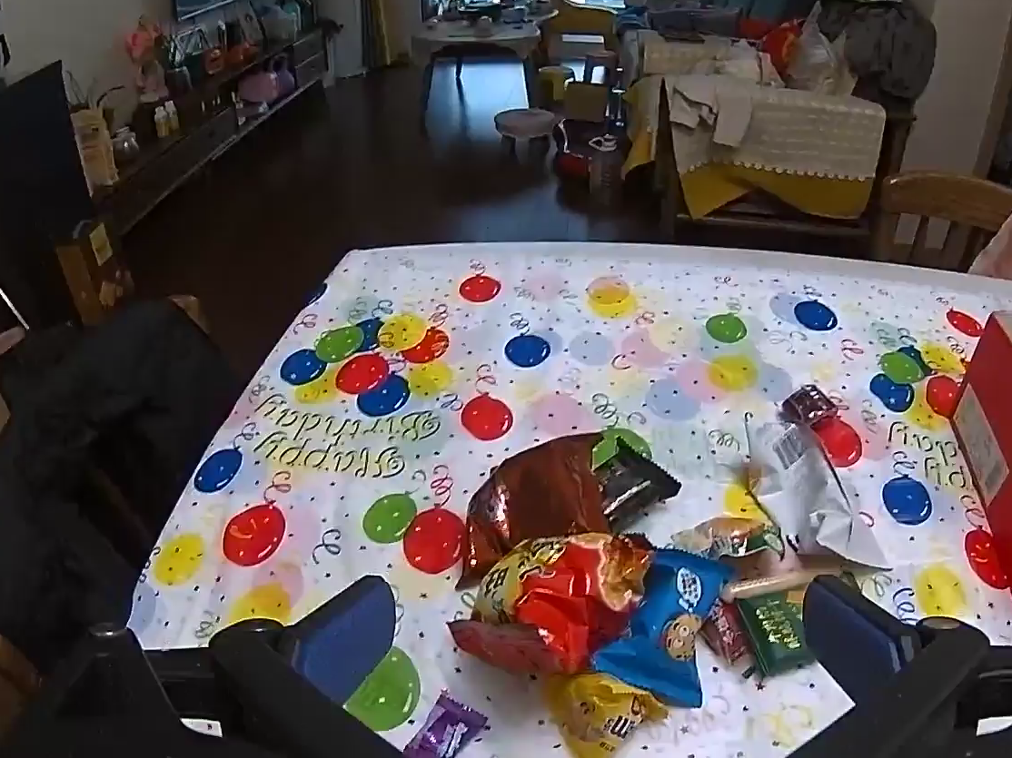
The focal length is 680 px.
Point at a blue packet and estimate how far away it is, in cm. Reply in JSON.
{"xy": [649, 657], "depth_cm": 32.8}
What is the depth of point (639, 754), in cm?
32.2
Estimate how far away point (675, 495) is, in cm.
43.4
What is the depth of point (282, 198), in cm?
252.7
